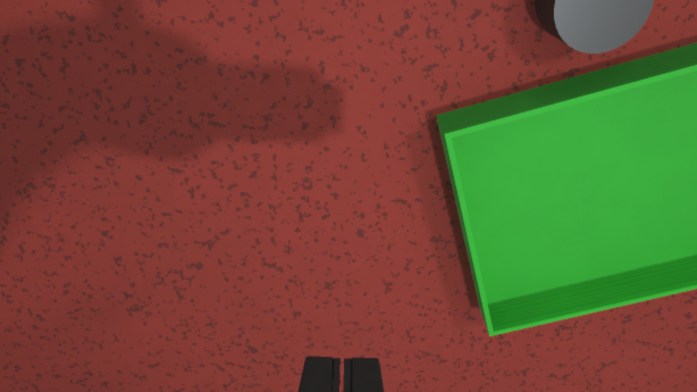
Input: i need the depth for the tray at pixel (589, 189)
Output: 10.4 in
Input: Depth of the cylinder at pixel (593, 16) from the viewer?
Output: 8.1 in
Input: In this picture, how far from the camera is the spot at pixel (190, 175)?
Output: 10.2 in
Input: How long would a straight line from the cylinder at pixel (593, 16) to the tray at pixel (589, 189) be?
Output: 3.6 in
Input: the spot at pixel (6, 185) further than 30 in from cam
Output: Nope
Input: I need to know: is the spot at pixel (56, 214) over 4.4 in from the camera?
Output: Yep
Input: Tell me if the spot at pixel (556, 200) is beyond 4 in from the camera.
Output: Yep
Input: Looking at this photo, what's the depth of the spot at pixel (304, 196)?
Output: 10.5 in
